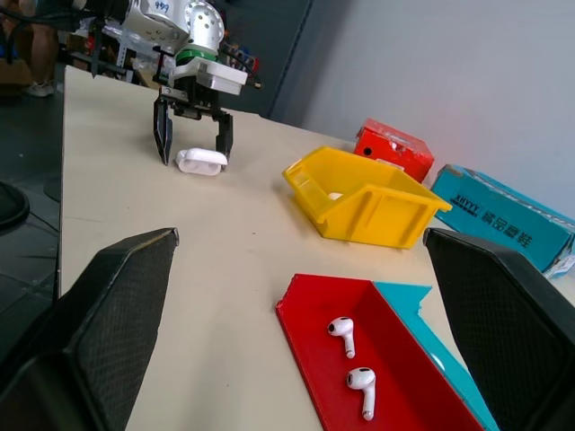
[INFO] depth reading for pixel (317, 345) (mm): 251
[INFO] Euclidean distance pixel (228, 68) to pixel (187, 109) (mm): 80
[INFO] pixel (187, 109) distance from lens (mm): 427
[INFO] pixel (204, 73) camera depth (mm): 380
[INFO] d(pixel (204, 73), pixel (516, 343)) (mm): 383
